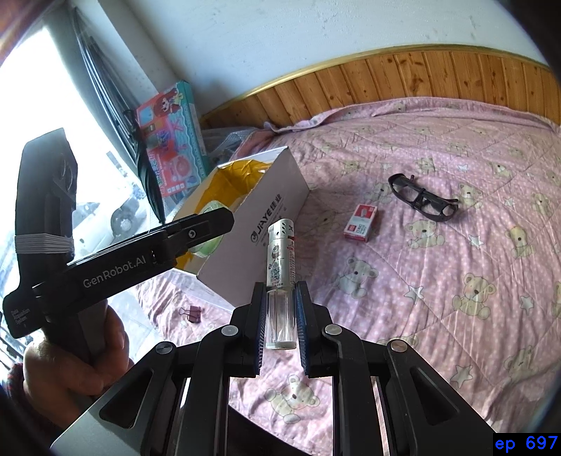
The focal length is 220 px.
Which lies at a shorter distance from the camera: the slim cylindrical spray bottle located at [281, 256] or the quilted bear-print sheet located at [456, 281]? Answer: slim cylindrical spray bottle
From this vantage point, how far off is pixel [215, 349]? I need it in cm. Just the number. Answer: 6.3
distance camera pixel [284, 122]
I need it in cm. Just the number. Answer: 80.6
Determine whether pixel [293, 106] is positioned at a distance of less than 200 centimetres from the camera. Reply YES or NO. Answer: YES.
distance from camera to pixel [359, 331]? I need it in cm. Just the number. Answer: 23.2
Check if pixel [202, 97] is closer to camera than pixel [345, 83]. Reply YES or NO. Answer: NO.
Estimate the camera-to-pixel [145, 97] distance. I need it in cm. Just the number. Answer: 80.6
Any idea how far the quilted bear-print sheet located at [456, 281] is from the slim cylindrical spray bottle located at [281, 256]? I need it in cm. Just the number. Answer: 24.6
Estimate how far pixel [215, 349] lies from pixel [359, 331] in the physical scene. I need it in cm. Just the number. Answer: 22.4
